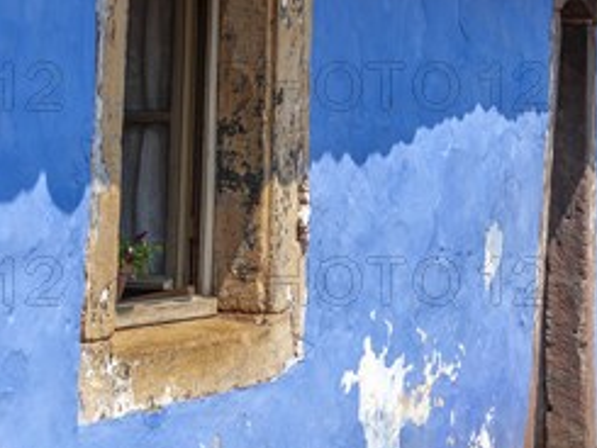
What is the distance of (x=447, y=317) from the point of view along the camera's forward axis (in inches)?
226

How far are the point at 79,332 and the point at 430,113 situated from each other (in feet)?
7.38

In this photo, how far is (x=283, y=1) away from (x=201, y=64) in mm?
327

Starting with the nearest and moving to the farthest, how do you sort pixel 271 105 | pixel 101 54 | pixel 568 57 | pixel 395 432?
pixel 101 54
pixel 271 105
pixel 395 432
pixel 568 57

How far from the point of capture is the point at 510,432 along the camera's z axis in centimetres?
651

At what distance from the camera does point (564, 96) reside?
24.9ft

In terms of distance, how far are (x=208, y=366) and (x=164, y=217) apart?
0.61 meters

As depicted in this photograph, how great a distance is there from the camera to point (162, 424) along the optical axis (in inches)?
155

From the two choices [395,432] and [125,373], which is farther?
[395,432]

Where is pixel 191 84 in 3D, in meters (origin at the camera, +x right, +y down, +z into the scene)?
(-0.33, -0.44, 4.52)

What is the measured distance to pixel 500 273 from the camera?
248 inches

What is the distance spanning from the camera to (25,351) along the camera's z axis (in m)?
3.46

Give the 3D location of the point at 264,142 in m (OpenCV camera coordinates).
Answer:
(-0.10, -0.25, 4.44)

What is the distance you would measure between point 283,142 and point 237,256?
38cm

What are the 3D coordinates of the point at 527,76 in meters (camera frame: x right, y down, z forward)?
(1.06, -0.68, 6.57)

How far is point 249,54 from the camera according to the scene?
4452 mm

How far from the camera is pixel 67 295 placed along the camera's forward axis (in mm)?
3585

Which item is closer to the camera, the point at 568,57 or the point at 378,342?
the point at 378,342

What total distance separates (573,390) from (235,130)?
357 cm

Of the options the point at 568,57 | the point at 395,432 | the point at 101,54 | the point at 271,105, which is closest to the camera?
the point at 101,54

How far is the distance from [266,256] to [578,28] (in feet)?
12.0

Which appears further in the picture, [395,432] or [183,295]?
[395,432]

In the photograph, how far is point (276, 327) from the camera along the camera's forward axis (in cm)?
449
